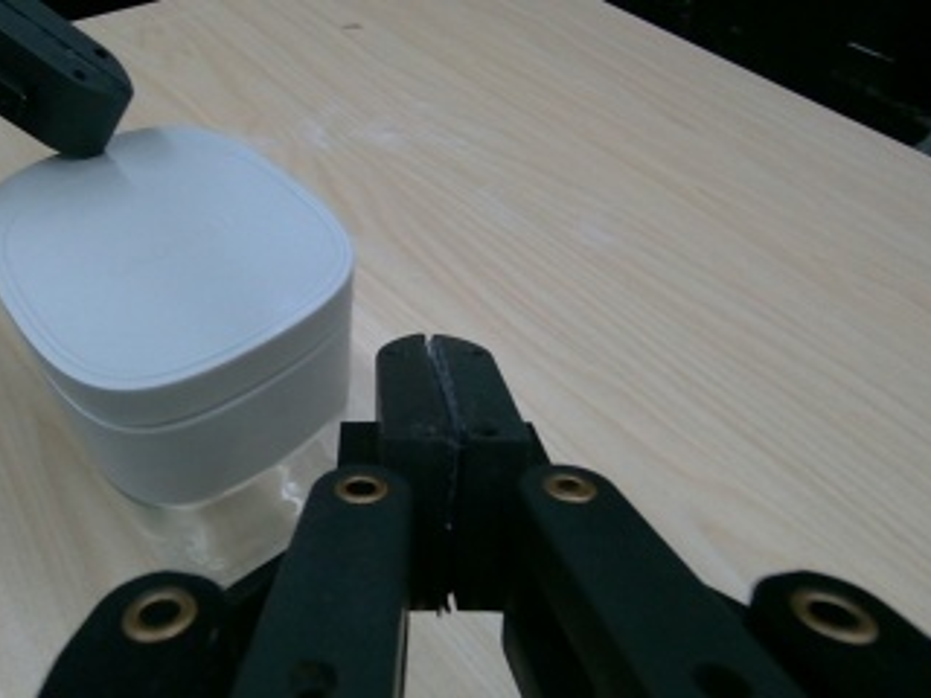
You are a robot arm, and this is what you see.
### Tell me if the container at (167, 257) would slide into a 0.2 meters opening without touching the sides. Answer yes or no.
Yes

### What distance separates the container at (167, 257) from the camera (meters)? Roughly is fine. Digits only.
0.14

